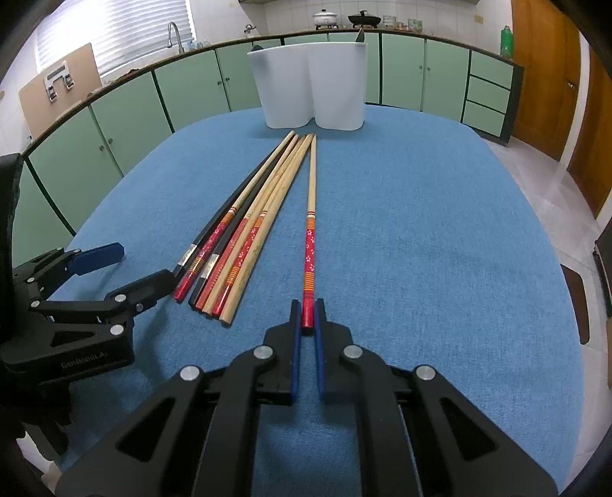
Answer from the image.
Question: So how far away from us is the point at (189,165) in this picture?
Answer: About 26.9 cm.

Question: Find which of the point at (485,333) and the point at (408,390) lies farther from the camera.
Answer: The point at (485,333).

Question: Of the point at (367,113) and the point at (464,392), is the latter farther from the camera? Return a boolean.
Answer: False

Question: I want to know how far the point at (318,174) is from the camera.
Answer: About 21.5 cm.

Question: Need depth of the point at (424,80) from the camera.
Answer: About 131.8 cm.

